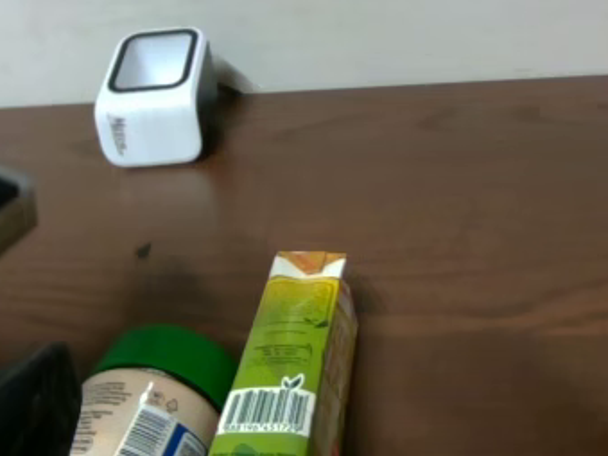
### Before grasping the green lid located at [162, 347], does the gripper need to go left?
Yes

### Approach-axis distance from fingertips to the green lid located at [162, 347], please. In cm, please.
The green lid located at [162, 347] lies ahead of the gripper tips, along the gripper axis, by 11 cm.

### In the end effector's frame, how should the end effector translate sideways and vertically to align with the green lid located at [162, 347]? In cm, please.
The alignment correction needed for the green lid located at [162, 347] in gripper coordinates is 8 cm left and 9 cm down.

